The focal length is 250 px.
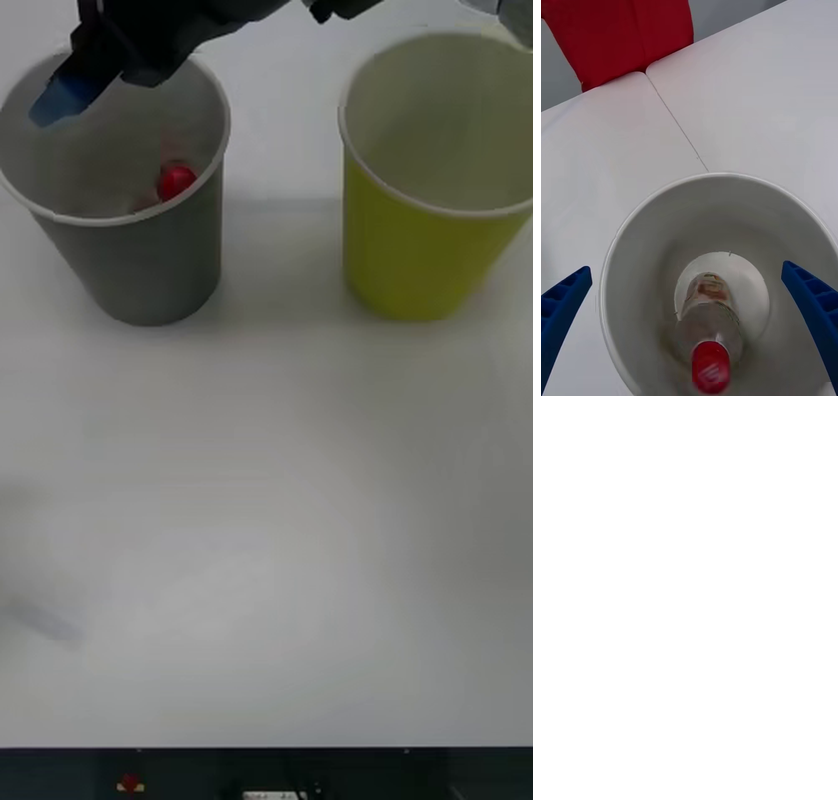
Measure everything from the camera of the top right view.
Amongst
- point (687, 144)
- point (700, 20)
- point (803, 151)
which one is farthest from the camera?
point (700, 20)

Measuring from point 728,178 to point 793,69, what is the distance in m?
0.504

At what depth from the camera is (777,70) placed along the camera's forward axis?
61.2cm

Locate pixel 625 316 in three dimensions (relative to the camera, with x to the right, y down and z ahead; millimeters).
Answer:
(-61, 113, 237)

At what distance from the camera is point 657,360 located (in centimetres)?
24.0

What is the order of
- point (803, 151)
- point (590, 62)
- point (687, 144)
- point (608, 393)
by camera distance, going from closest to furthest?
point (608, 393), point (803, 151), point (687, 144), point (590, 62)

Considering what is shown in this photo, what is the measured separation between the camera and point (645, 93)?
63.1 cm

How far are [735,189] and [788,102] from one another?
0.402 metres

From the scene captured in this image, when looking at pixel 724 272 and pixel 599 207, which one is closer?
pixel 724 272

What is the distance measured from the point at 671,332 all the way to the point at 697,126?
16.34 inches

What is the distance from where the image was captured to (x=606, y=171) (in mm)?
544

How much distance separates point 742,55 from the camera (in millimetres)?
648

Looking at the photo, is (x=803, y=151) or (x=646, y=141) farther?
(x=646, y=141)

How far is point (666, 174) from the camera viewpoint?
0.522 m

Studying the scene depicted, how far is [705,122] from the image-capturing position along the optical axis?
1.862ft

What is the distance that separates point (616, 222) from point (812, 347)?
1.243ft

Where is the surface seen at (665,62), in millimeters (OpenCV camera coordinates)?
(-65, -363, 670)

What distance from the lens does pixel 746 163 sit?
509 mm

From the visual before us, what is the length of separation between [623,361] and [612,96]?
61.0cm

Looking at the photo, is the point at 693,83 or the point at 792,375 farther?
the point at 693,83

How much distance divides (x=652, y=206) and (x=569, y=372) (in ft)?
1.084

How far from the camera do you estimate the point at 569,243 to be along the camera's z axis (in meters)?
0.478

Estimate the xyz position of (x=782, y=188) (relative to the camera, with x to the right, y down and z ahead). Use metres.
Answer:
(0.088, -0.009, 0.238)
